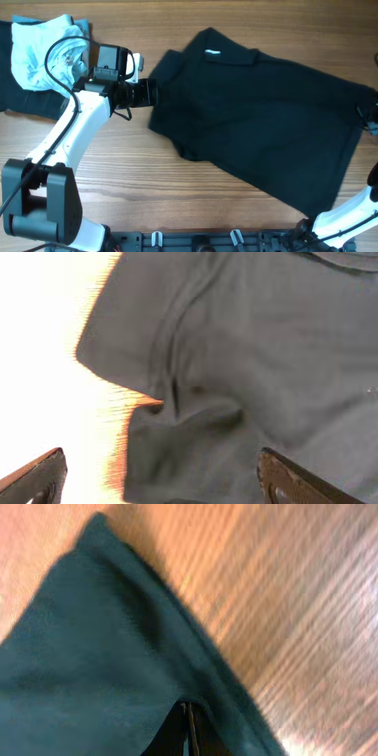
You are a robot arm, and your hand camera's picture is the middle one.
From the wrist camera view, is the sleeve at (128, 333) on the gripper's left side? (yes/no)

yes

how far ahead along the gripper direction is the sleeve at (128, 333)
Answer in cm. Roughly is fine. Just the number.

11

